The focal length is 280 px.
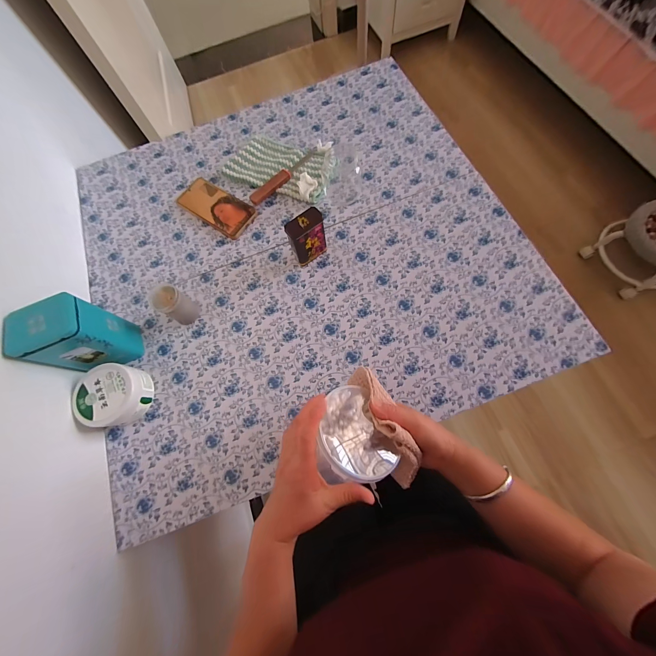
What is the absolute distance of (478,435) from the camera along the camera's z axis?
943mm

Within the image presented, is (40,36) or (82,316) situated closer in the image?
(82,316)

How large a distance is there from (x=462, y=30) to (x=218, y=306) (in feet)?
7.02

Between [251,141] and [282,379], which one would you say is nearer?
[282,379]

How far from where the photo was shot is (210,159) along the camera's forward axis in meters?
0.63

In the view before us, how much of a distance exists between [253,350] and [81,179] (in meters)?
0.61

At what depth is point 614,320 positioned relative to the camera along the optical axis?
1074mm

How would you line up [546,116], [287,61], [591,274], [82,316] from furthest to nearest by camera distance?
[287,61]
[546,116]
[591,274]
[82,316]

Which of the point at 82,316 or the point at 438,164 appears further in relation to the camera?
the point at 438,164

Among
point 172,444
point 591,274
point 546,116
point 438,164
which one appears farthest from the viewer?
point 546,116

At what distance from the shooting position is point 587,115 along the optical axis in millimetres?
1170

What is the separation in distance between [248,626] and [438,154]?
779mm

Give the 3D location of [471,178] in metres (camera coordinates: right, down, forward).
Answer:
(0.283, -0.295, 0.557)

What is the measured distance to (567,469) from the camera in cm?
89.8

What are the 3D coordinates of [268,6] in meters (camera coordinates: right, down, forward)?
(-0.381, -2.061, 1.805)

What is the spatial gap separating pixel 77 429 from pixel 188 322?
0.22 meters

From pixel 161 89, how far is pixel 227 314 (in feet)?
4.20

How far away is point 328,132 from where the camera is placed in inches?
24.80

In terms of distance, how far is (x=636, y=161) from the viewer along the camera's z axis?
109.9 cm

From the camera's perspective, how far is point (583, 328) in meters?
0.45

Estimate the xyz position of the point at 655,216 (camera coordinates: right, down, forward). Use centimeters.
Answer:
(108.1, -36.9, 93.1)

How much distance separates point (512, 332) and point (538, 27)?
66.61 inches

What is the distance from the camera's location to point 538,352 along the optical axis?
44.5 cm
